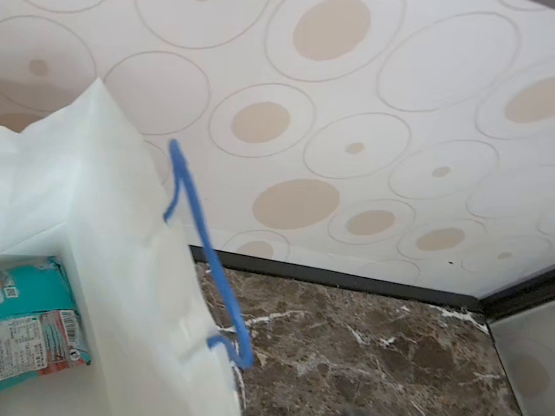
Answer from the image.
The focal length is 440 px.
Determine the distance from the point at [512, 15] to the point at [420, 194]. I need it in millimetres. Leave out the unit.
238
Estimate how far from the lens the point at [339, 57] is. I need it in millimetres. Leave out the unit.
408
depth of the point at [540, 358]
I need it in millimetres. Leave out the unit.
826
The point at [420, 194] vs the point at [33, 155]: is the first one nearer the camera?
no
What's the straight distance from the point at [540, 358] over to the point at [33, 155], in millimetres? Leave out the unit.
808
